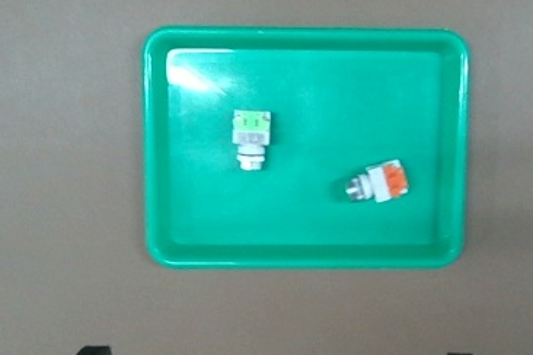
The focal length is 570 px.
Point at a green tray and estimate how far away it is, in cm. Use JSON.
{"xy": [357, 99], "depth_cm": 61.2}
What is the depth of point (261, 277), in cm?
63.2
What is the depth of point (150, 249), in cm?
60.2
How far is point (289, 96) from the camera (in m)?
0.609
